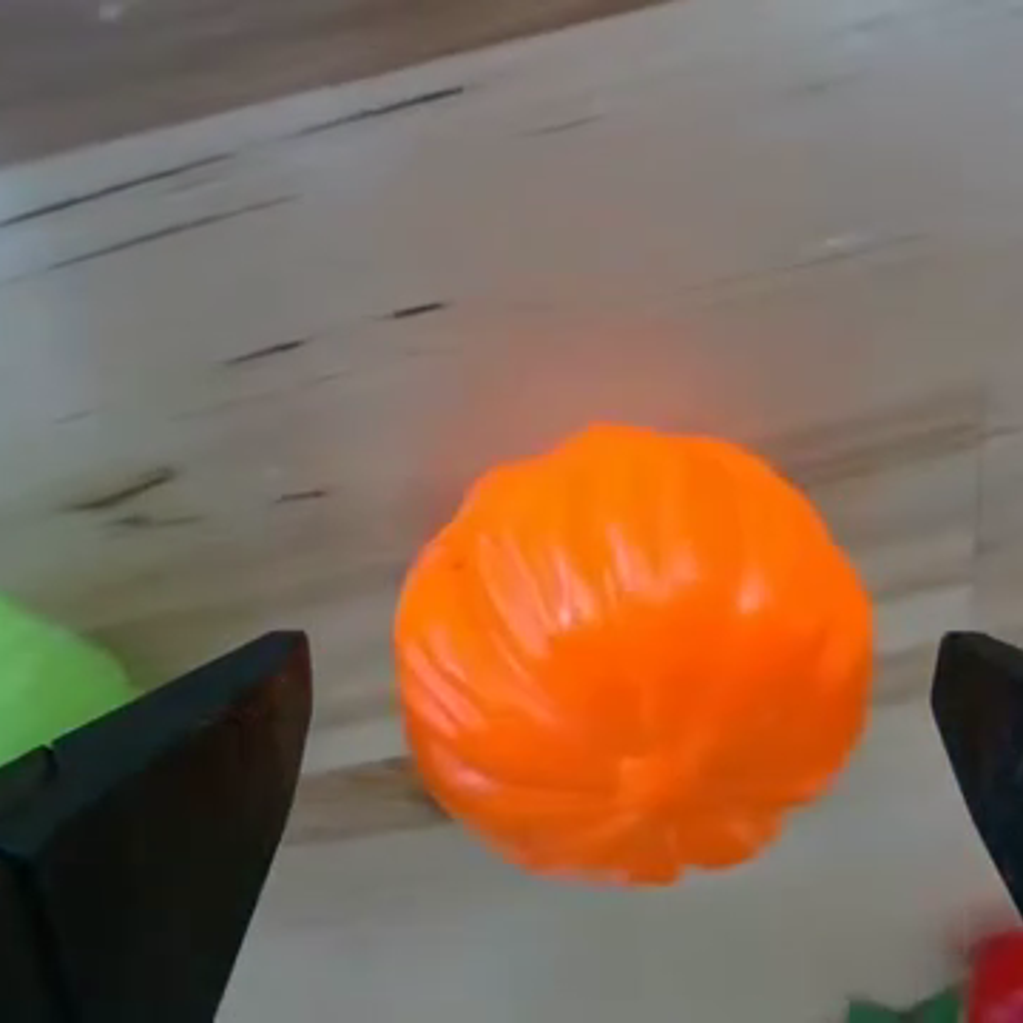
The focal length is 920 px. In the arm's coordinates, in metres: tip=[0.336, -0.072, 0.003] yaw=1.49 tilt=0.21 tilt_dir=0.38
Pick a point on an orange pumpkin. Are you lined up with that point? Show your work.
Orange pumpkin: pixel (632, 615)
Spot straight below the gripper: (646, 680)
Error right in the image ≈ -0.006 m
Error up in the image ≈ 0.023 m
Image right, in the arm's axes = (cos(yaw), sin(yaw)) = (cos(1.49), sin(1.49)) = (0.081, 0.997)
Image up, in the arm's axes = (-sin(yaw), cos(yaw)) = (-0.997, 0.081)
Move = error right × image right + error up × image up = -0.006 × (0.081, 0.997) + 0.023 × (-0.997, 0.081) = (-0.023, -0.004) m
New position = tip + move = (0.336, -0.072) + (-0.023, -0.004) = (0.313, -0.076) m
Length of the move = √((-0.023)² + (-0.004)²) = 0.023 m
Lined up (within 0.02 m)? 0.023 ≥ 0.02, so no
